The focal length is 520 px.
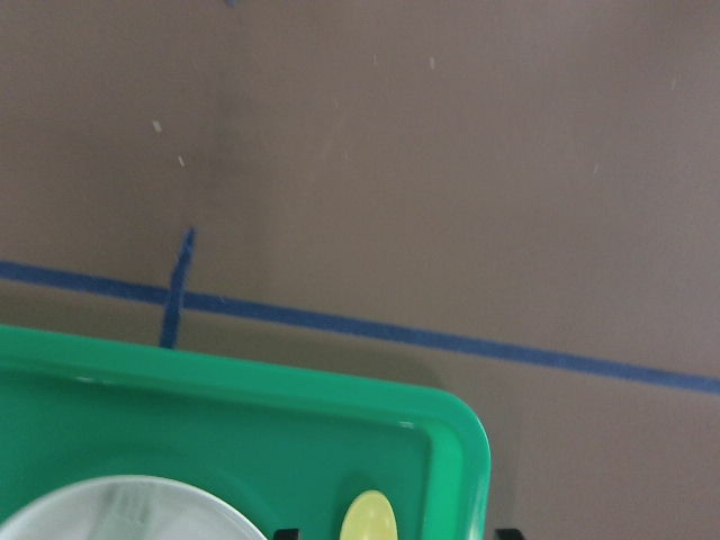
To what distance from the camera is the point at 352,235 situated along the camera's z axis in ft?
1.005

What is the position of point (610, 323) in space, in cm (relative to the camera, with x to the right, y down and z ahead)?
(15.2, 3.1, 31.9)

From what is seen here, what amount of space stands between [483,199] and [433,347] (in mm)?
94

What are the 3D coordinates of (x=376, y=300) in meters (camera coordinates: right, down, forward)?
(0.009, 0.016, 0.304)

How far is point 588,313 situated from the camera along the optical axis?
318mm

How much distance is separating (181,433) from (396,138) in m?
0.208

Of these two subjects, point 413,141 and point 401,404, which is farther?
point 413,141

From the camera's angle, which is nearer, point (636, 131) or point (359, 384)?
point (359, 384)

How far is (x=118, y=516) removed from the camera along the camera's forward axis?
27.1 centimetres

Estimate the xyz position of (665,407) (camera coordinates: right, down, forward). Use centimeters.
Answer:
(18.7, 8.3, 32.0)

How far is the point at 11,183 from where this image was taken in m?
0.288

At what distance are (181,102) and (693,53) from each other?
32.8cm

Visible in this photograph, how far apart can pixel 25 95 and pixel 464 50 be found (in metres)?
0.257

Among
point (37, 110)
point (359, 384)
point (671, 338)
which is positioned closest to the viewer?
point (359, 384)

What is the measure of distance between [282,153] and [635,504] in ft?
0.974

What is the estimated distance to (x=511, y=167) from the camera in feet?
1.054

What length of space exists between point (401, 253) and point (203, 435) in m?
0.150

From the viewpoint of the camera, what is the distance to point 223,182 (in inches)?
11.85

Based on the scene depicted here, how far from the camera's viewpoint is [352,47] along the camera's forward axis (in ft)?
1.036

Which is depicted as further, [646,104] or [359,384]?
[646,104]

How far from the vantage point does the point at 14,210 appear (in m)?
0.287

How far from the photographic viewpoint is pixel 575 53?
13.07 inches

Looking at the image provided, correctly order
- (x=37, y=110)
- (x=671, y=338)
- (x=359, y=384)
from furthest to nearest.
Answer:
1. (x=671, y=338)
2. (x=37, y=110)
3. (x=359, y=384)
